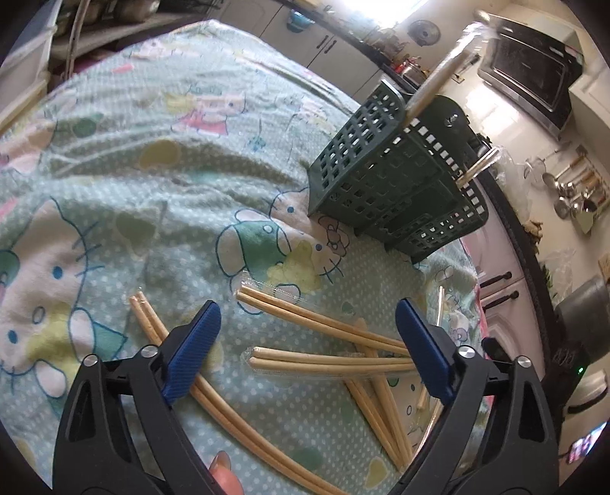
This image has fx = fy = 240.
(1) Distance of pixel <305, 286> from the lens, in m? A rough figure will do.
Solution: Roughly 0.16 metres.
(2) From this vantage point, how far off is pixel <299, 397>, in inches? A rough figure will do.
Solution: Roughly 5 inches.
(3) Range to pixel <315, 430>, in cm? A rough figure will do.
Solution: Roughly 11 centimetres.
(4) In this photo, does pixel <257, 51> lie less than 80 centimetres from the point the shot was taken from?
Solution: Yep.
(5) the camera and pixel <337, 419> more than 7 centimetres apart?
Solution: Yep.
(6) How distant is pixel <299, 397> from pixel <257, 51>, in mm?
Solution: Roughly 562 millimetres.
